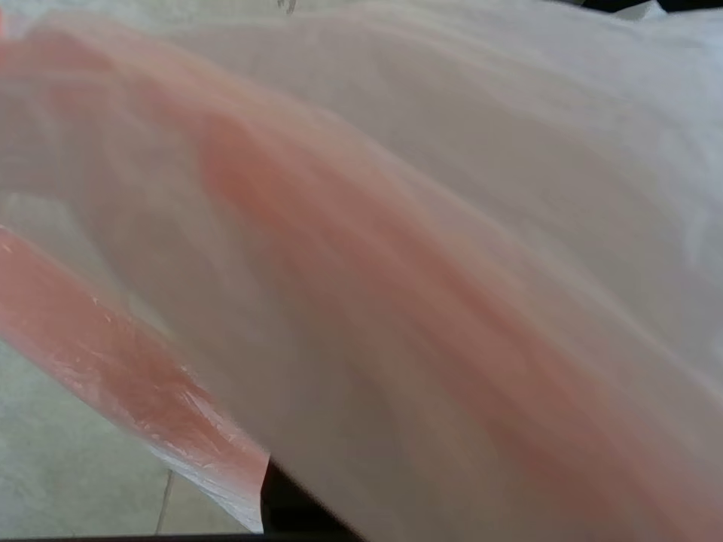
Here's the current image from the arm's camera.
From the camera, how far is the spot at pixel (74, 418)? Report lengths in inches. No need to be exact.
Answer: Roughly 15 inches.
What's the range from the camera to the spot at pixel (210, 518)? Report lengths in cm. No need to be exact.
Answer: Looks like 45 centimetres.
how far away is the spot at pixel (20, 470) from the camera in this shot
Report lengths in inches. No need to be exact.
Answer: 15 inches, roughly.
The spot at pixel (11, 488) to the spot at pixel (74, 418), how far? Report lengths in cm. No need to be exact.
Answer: Estimated: 8 centimetres.
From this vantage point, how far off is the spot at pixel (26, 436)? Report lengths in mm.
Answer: I'd estimate 365 millimetres.
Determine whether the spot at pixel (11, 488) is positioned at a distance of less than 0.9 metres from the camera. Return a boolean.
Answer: true
